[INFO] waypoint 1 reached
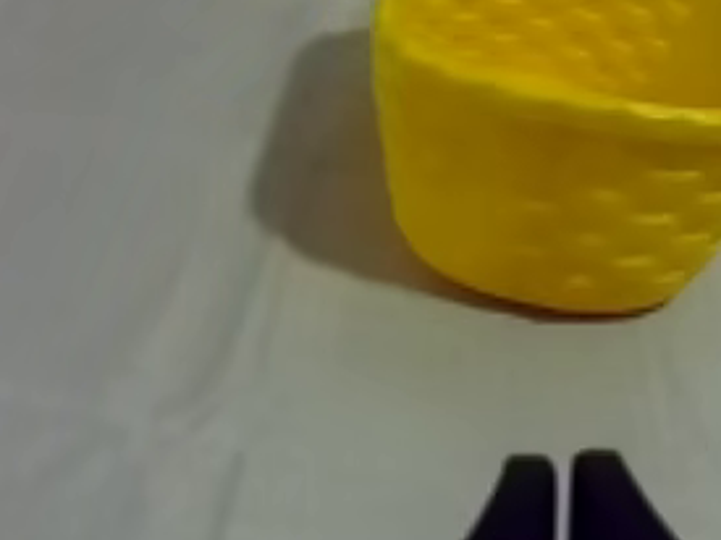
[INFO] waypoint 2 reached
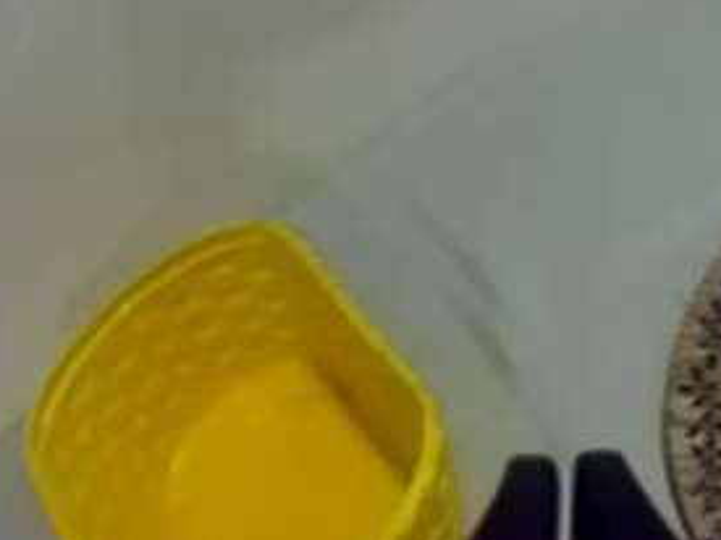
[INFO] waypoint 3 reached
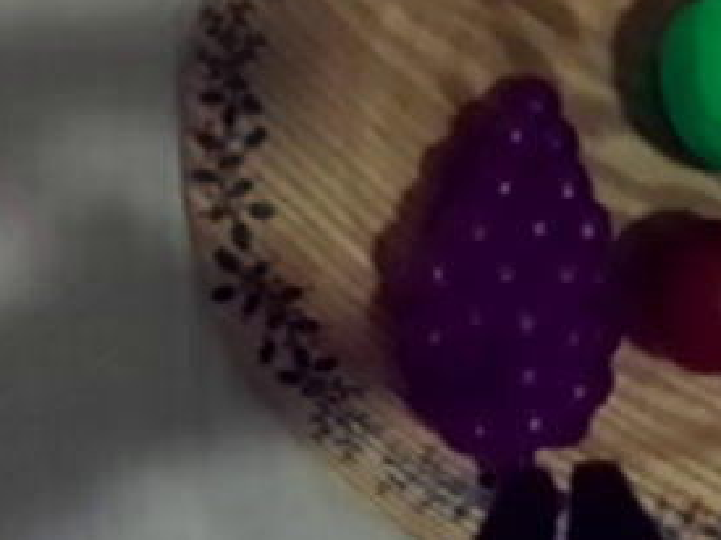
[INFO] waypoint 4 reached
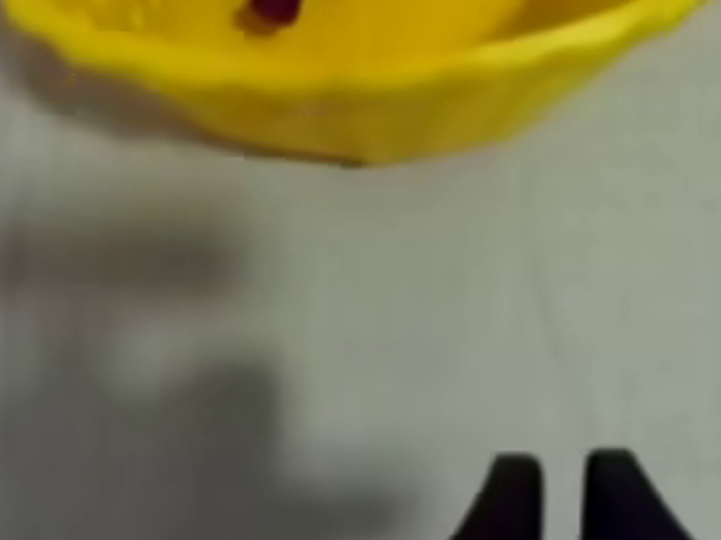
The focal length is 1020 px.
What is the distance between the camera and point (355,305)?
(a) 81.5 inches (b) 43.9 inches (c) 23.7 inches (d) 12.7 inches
(d) 12.7 inches
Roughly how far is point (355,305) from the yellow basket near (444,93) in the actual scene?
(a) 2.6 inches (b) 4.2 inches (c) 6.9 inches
(b) 4.2 inches
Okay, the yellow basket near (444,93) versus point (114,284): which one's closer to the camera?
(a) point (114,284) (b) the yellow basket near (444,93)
(b) the yellow basket near (444,93)
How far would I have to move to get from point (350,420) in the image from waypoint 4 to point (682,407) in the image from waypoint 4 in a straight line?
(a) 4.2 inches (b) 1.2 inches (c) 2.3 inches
(a) 4.2 inches
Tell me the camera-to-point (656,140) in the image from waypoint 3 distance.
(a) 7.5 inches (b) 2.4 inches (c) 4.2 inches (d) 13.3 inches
(d) 13.3 inches
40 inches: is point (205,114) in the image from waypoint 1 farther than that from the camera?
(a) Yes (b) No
(b) No
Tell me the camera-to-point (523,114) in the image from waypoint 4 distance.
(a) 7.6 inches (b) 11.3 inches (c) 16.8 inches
(b) 11.3 inches
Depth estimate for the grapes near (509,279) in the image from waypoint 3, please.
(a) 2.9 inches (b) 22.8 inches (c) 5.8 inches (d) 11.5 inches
(d) 11.5 inches
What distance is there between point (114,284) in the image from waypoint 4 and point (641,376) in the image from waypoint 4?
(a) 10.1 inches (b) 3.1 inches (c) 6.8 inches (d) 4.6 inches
(c) 6.8 inches
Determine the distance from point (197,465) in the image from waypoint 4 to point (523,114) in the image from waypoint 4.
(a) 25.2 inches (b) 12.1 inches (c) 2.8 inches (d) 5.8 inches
(d) 5.8 inches
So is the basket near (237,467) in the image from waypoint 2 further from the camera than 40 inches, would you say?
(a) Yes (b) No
(b) No
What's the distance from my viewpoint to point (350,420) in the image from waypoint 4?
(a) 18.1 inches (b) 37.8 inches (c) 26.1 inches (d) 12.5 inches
(d) 12.5 inches
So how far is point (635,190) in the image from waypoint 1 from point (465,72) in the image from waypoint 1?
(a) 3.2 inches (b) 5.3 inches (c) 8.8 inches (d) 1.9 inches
(a) 3.2 inches
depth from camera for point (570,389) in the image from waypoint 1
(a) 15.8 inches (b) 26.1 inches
(a) 15.8 inches
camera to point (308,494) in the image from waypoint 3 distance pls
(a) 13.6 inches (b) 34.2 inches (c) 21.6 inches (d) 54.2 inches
(a) 13.6 inches
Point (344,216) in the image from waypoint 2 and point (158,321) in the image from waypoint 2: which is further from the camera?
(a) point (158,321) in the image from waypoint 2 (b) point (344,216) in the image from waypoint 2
(b) point (344,216) in the image from waypoint 2
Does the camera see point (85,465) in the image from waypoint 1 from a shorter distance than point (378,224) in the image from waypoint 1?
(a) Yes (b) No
(a) Yes
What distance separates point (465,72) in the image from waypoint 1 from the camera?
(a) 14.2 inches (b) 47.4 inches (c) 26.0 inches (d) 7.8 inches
(a) 14.2 inches
